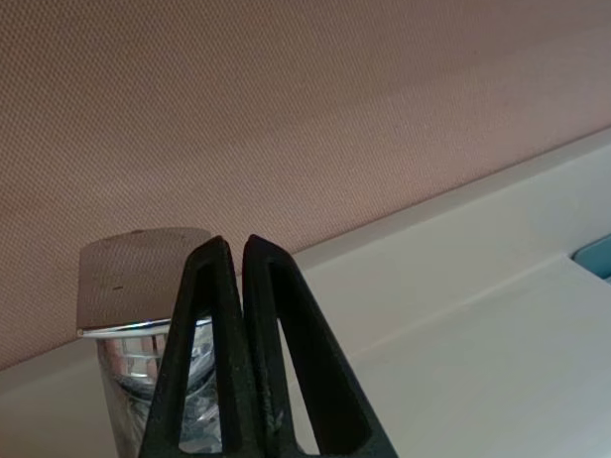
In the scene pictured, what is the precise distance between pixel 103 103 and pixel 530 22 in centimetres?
22.3

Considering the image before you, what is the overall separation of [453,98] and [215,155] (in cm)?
13.5

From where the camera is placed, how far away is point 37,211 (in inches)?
9.47

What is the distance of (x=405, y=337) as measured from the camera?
38.6 centimetres

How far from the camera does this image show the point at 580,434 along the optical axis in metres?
0.352

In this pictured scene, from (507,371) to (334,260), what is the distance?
128mm

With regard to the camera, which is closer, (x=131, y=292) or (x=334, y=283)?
(x=131, y=292)

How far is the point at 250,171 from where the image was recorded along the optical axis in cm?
29.7

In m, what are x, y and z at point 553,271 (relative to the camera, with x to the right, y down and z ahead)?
(0.149, 0.027, 0.432)

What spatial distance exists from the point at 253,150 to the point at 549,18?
172 mm

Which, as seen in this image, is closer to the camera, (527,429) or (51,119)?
(51,119)

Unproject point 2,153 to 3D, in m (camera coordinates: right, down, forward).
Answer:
(-0.108, -0.028, 0.222)

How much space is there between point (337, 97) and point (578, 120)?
190mm

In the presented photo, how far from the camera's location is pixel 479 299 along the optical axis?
0.410m

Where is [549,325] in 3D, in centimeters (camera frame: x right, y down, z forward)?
(13.8, 5.7, 40.4)

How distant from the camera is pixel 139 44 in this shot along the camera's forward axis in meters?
0.235

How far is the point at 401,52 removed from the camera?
1.025 ft

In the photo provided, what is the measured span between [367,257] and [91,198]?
0.145 m

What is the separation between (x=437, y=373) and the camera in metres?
0.375

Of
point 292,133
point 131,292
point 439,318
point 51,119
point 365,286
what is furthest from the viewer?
point 439,318

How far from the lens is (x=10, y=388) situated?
0.819ft

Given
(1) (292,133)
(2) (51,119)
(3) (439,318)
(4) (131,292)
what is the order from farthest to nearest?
(3) (439,318)
(1) (292,133)
(2) (51,119)
(4) (131,292)

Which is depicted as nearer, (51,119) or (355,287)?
(51,119)
